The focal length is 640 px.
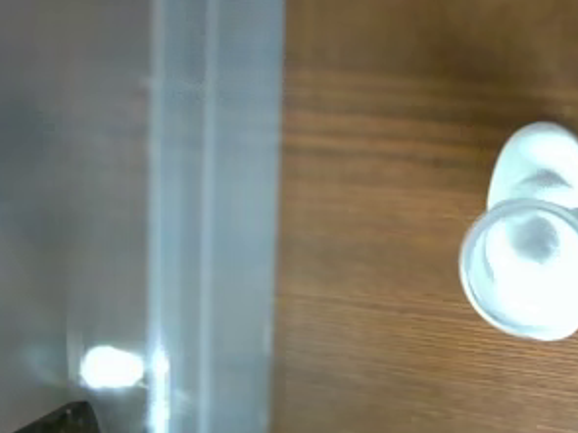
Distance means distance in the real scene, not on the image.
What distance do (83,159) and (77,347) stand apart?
10.1 cm

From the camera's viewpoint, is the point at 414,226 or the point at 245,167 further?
the point at 245,167

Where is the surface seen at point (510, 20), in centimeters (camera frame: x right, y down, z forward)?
(9.2, -8.2, 25.3)

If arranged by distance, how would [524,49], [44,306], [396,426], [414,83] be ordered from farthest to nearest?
[44,306], [396,426], [414,83], [524,49]

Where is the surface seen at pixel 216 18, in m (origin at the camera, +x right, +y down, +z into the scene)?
(-0.027, -0.076, 0.252)

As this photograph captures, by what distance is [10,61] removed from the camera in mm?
367

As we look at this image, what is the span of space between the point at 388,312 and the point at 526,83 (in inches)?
4.69

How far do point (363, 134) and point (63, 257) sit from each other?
0.181 m

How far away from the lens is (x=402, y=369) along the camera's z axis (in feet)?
0.952

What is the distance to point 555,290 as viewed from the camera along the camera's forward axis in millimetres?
127

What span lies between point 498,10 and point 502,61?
0.070ft

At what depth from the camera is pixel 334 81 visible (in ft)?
0.950

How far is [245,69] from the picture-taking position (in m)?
0.297

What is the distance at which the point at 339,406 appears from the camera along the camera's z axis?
0.306 m

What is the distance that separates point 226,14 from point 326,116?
0.063m

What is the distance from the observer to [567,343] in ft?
0.842

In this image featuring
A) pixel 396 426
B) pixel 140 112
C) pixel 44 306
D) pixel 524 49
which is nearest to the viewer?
pixel 524 49

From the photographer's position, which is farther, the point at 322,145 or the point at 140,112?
the point at 140,112

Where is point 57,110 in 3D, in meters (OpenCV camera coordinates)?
(-0.118, -0.056, 0.357)

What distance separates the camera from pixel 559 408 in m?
0.261

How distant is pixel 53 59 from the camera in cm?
35.5

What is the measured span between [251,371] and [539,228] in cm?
21.7

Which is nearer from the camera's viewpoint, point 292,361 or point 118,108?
point 292,361
